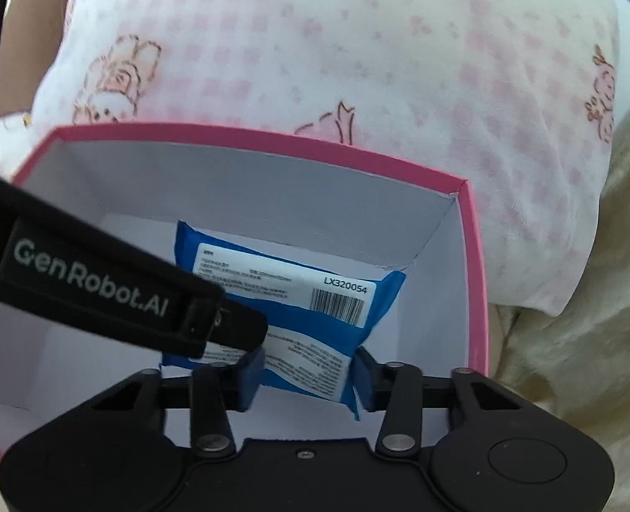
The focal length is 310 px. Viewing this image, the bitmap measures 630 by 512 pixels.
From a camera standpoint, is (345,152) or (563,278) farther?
(563,278)

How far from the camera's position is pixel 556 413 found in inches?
13.45

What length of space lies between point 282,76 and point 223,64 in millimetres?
50

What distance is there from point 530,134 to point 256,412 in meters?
0.275

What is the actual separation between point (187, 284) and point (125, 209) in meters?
0.237

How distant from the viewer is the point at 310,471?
4.7 cm

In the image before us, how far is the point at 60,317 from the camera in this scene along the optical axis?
42 mm

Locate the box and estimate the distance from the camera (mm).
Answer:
[266,139], 161 mm

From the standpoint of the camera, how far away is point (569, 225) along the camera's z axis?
20.0cm

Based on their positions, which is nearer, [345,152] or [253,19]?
[345,152]

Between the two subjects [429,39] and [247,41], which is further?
[247,41]

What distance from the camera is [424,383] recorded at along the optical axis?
8.5cm

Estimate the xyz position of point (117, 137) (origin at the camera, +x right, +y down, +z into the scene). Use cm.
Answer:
(-12.9, -8.2, 16.7)

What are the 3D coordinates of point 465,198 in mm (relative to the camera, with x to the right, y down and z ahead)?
(79, -31, 151)

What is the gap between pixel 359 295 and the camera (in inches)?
5.14

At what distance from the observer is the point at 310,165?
171mm

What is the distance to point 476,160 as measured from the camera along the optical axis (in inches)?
7.66

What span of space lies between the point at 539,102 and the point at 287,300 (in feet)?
0.739
